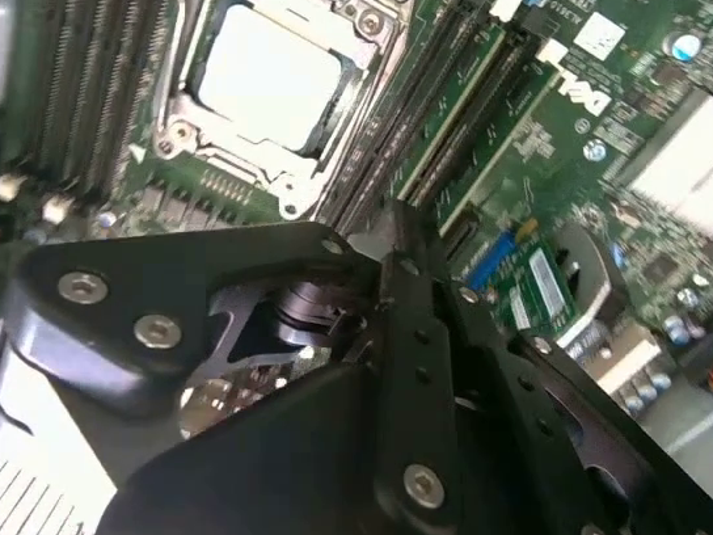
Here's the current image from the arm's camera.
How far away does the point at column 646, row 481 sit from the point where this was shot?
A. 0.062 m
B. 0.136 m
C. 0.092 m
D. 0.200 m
C.
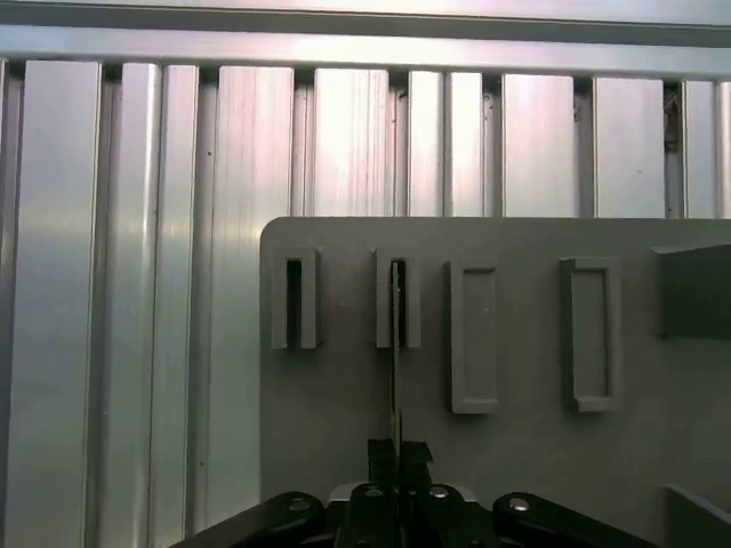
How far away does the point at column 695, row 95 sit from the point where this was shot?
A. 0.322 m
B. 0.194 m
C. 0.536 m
B.
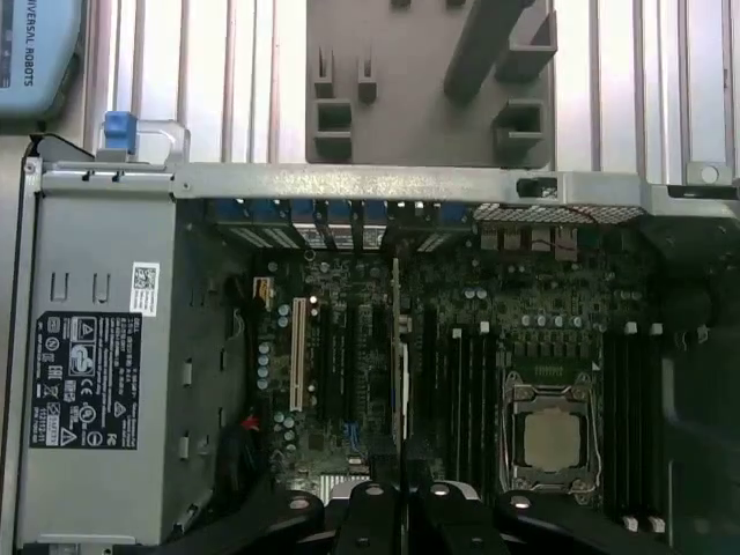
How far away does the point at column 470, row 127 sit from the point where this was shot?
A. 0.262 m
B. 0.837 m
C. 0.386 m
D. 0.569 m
C.
